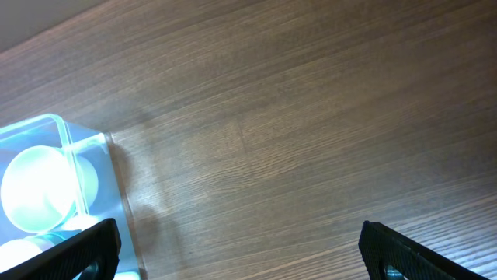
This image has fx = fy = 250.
the container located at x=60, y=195 lateral offset from jaws: 291 millimeters to the left
remaining stroke from the jaw tips to the container: 244 millimeters
